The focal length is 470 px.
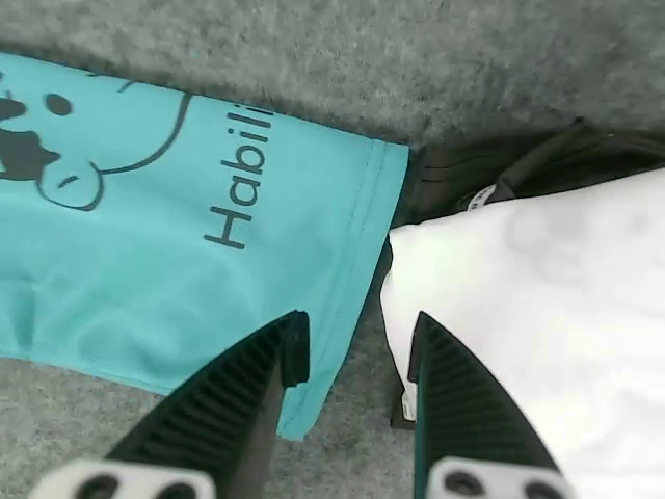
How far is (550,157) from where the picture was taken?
0.711ft

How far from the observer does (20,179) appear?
0.707ft

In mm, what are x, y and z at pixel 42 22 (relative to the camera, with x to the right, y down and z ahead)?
(-124, -97, 204)

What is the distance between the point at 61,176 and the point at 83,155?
0.014 meters

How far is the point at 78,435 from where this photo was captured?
265 millimetres

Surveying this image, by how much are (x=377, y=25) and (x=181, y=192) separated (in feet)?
0.385

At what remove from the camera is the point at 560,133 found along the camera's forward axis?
0.711 feet

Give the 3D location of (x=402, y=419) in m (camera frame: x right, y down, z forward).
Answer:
(0.041, 0.096, 0.260)

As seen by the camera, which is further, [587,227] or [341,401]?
[341,401]

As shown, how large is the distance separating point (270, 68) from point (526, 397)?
19.5cm

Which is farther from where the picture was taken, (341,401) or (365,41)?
(341,401)

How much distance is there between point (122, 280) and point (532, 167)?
0.659 ft

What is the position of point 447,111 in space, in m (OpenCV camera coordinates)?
(0.055, -0.062, 0.220)

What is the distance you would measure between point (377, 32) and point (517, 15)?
0.062m

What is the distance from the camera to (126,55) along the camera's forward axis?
0.686 ft

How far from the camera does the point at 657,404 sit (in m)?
0.237

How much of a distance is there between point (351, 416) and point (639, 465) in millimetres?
149

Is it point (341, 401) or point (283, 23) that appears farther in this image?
point (341, 401)

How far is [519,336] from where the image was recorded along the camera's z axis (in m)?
0.218

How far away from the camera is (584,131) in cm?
21.9

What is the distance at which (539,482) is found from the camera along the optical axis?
0.237 ft
